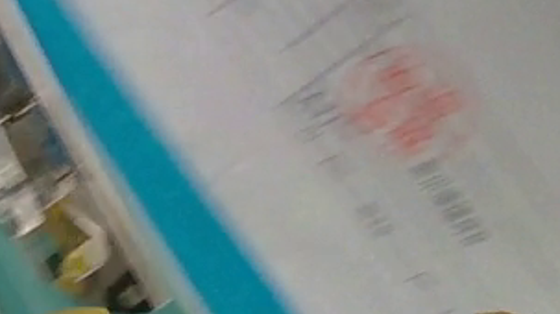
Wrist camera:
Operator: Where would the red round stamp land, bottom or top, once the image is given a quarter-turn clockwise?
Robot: bottom
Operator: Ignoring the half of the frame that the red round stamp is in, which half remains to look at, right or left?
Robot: left
